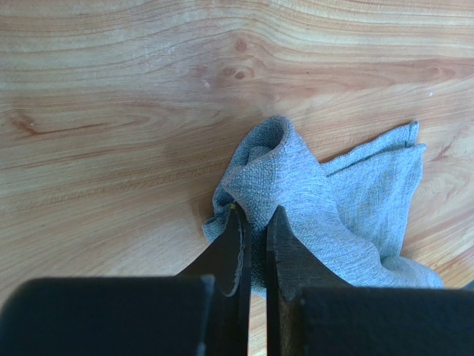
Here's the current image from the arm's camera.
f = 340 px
The cloth at (344, 196) has a depth from the camera of 198 mm.
To line up with the cloth at (344, 196), the gripper must shift right.
